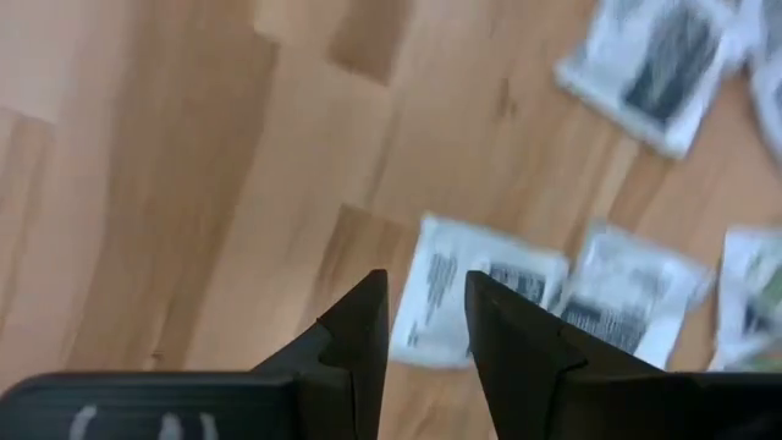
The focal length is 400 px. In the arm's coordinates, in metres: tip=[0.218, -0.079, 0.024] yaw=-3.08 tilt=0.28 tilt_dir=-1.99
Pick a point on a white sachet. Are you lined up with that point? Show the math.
White sachet: at (442, 308)
Where the gripper would land: (414, 272)
Gap right in the picture: about 0.010 m
Gap up in the picture: about -0.014 m
Picture right, in the arm's axes = (cos(yaw), sin(yaw)) = (cos(-3.08), sin(-3.08)) = (-0.998, -0.062)
Picture up, in the arm's axes = (-sin(yaw), cos(yaw)) = (0.062, -0.998)
Move = gap right * picture right + gap up * picture up = 0.010 * (-0.998, -0.062) + (-0.014) * (0.062, -0.998) = (-0.011, 0.013) m
Target = tip + move = (0.218, -0.079) + (-0.011, 0.013) = (0.207, -0.066) m
Length of the move = sqrt((-0.011)^2 + 0.013^2) = 0.017 m
Lined up (within 0.02 m)? 0.017 < 0.02, so yes
